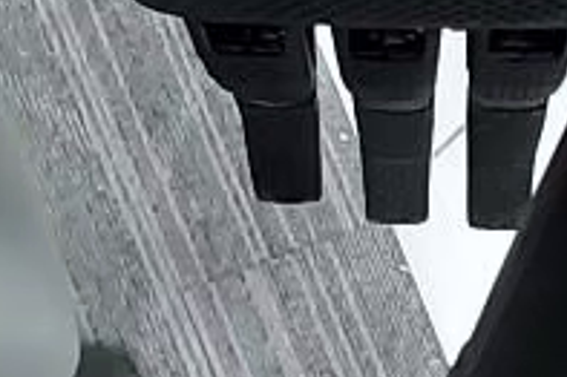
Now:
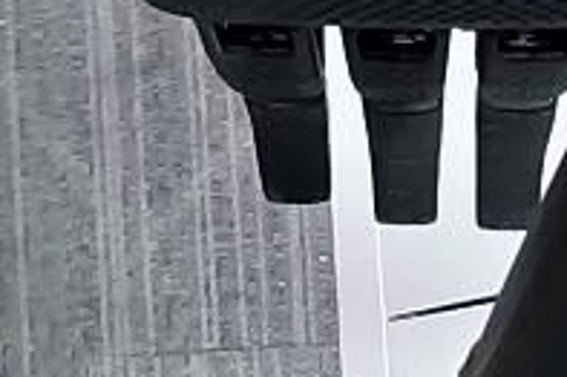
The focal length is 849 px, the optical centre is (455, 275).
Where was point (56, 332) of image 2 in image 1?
[103, 286]
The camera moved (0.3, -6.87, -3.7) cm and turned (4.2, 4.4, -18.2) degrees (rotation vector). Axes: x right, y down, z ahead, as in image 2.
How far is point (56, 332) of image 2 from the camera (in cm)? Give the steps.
Same point in image 1: (103, 286)
Lens distortion: small
Without the rotation = (103, 286) rotated by (-4.2, -4.4, 18.2) degrees = (30, 224)
Parallax in y = 224 − 332 = -108 px
Pixels from centre = 224 − 275 = -51 px
Depth = (focal length × move down − pixels from centre × move ahead) ÷ parallax = (849 × (-6.87) − (-51) × (-3.7)) ÷ (-108) = (-5832.63 − 188.7) ÷ (-108) = -6021.33 ÷ (-108) = 55.8 cm
